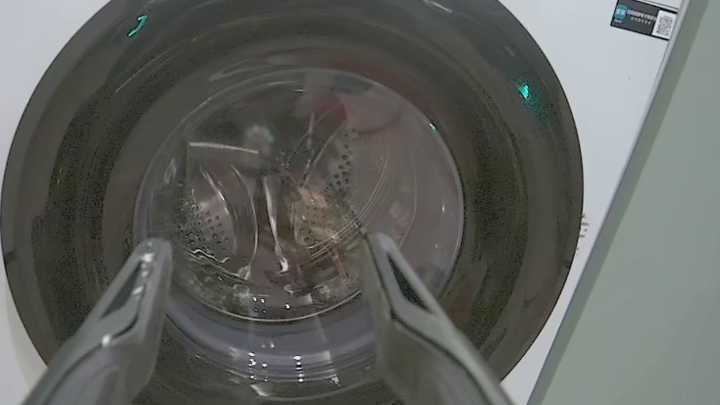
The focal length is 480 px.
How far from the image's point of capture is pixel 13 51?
0.982ft

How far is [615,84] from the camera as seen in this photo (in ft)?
1.524

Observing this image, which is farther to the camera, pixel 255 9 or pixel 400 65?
pixel 400 65

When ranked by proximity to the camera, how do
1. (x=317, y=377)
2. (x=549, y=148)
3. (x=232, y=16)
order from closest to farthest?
(x=232, y=16), (x=549, y=148), (x=317, y=377)

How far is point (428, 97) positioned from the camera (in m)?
0.393

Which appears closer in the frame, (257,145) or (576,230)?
(257,145)

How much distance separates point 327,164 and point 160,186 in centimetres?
14.5

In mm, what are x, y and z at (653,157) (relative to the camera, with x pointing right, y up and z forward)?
(295, 46, 533)

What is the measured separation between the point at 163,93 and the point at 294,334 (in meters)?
0.272

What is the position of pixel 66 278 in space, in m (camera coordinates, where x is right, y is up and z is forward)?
(-0.237, -0.063, 0.355)

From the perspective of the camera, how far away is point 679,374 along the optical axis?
2.244 ft

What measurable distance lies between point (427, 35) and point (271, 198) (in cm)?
18.6

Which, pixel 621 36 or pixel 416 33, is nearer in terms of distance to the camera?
pixel 416 33

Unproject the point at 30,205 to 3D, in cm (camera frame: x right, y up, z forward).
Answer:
(-24.1, -0.3, 31.8)

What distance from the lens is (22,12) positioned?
29.3 centimetres

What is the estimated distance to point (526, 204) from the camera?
0.444 meters

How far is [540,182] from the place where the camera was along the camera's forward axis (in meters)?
0.437

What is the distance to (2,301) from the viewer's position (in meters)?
0.363

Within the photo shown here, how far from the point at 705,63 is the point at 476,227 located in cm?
28.5

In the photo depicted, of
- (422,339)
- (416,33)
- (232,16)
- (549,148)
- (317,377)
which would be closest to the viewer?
(422,339)

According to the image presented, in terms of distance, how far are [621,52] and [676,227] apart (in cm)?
23.4

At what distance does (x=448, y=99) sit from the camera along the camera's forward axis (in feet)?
1.298

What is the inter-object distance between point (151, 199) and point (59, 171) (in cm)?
7.8
